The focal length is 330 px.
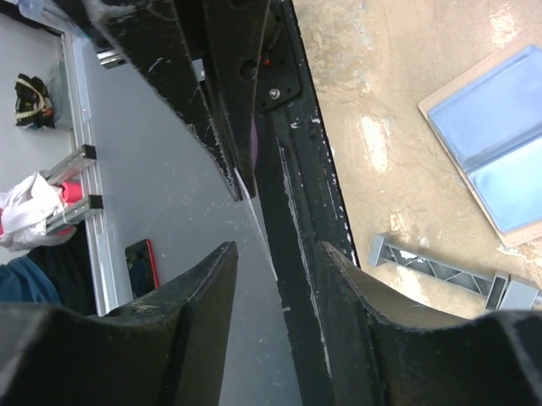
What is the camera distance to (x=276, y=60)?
16.62 inches

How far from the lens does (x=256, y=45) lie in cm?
11.9

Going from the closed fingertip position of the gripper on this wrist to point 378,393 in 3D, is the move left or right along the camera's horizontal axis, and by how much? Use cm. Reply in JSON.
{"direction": "right", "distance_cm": 2.1}

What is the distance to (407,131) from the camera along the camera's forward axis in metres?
0.339

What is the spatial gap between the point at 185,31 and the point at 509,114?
286 mm

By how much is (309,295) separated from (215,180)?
0.214 metres

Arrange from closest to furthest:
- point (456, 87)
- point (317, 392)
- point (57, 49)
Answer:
point (456, 87), point (317, 392), point (57, 49)

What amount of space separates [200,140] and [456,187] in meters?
0.265

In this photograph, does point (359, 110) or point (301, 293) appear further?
point (301, 293)

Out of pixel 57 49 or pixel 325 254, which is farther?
pixel 57 49

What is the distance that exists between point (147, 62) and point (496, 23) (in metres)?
0.325

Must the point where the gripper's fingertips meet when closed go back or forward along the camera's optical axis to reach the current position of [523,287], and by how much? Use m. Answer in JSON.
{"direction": "forward", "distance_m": 0.109}

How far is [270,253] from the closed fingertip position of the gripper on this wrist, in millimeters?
287

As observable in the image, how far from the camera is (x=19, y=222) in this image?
29.74 inches

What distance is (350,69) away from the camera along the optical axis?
1.231 feet

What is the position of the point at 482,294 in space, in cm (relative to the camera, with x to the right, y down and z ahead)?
(17.6, 7.5, 28.4)

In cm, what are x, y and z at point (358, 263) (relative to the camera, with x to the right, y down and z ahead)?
(9.0, 6.2, 37.2)

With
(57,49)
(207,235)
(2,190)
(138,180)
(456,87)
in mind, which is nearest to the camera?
(456,87)

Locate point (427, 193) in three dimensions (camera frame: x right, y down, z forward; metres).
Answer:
(0.148, -0.015, 0.329)

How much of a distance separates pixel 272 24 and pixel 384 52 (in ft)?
0.478

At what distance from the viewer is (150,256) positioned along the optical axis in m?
0.570

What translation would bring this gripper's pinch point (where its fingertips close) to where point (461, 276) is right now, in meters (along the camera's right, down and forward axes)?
(0.165, 0.043, 0.145)

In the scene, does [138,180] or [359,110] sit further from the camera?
[138,180]

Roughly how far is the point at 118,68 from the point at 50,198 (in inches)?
13.84

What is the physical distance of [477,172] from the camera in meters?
0.295

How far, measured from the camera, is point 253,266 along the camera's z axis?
448 mm

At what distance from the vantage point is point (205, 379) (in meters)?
0.086
